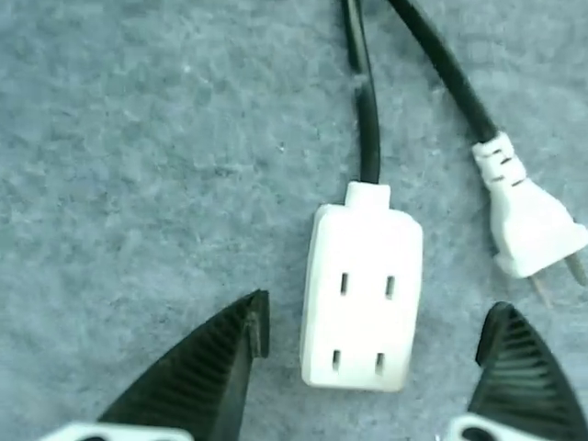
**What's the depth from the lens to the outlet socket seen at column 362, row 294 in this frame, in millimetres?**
The outlet socket seen at column 362, row 294 is at a depth of 115 mm.

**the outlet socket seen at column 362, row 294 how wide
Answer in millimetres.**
The width of the outlet socket seen at column 362, row 294 is 32 mm.

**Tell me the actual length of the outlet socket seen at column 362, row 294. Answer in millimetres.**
Measured end to end, the outlet socket seen at column 362, row 294 is approximately 59 mm.

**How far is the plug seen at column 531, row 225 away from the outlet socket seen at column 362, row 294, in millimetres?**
The distance from the plug seen at column 531, row 225 to the outlet socket seen at column 362, row 294 is 54 mm.

